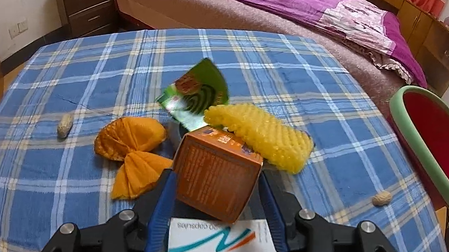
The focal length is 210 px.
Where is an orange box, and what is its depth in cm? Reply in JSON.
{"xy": [217, 169], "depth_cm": 12.1}
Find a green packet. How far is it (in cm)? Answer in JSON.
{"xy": [202, 88], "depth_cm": 17.2}
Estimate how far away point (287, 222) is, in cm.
7.2
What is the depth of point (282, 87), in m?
0.262
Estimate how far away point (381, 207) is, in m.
0.156
